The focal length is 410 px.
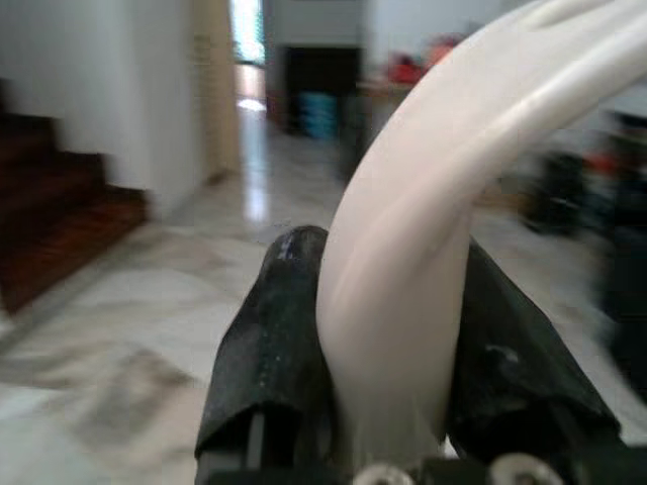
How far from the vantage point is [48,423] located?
909 mm

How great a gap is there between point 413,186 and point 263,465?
0.050 metres

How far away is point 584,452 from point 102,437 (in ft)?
3.433

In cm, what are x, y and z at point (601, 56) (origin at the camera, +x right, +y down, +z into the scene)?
(3.7, -2.4, 5.5)

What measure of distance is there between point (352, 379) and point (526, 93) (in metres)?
0.048

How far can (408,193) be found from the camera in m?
0.066

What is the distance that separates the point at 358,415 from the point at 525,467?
2.9 centimetres

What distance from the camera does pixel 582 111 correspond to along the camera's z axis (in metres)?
0.059

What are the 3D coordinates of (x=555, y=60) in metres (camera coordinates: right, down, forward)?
(0.033, -0.025, 0.058)

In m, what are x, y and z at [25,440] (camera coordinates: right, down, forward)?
(-0.635, 0.437, 0.876)

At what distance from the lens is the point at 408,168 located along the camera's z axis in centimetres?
6.8

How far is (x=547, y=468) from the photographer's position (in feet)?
0.218

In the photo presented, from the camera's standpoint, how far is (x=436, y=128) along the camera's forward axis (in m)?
0.067

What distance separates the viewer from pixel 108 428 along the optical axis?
0.897m

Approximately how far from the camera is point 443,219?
65 millimetres

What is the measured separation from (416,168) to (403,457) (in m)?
0.046

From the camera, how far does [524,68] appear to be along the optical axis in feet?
0.198
